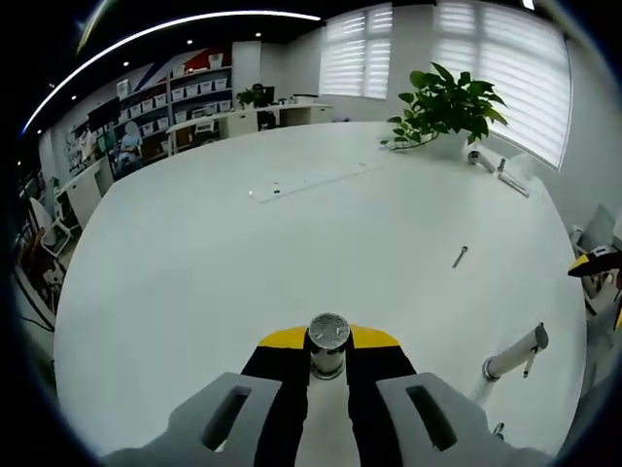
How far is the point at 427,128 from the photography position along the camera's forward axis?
0.550 m

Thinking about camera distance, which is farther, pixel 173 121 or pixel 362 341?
pixel 173 121

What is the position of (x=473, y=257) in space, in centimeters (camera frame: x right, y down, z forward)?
(19.9, 2.6, 22.4)

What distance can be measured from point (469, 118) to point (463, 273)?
62.5cm

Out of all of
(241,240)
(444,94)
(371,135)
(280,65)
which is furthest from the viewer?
(280,65)

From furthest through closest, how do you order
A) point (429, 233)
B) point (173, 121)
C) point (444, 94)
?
point (173, 121), point (444, 94), point (429, 233)

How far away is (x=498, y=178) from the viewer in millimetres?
554

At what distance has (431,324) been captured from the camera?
0.156 metres

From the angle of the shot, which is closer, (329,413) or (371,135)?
(329,413)

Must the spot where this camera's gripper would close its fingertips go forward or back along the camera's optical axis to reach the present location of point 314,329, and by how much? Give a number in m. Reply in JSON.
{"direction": "back", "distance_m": 0.021}

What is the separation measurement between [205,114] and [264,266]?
4873 millimetres

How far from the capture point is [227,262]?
20.5 cm

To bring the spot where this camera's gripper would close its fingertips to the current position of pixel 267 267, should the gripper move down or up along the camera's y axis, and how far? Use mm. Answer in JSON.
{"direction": "up", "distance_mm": 29}

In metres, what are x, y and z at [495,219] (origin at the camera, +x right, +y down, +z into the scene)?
(0.340, -0.037, 0.309)

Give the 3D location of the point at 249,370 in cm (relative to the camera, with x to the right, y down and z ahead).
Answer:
(-3.0, 5.2, 6.5)

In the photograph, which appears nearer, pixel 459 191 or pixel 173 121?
pixel 459 191

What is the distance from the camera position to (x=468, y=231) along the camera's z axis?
0.270 meters

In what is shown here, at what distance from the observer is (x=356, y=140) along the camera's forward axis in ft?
2.157

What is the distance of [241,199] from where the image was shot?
1.011 ft

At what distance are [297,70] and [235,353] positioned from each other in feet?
17.151

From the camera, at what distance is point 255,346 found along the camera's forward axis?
0.454 ft

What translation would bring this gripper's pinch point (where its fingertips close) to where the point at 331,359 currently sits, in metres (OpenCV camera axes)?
(0.000, 0.006, -0.019)

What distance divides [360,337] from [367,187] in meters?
0.305

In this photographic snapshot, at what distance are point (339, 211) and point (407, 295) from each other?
0.503 ft

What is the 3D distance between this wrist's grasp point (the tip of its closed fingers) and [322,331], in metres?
0.026

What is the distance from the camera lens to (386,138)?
73.1cm

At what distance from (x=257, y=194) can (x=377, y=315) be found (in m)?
0.263
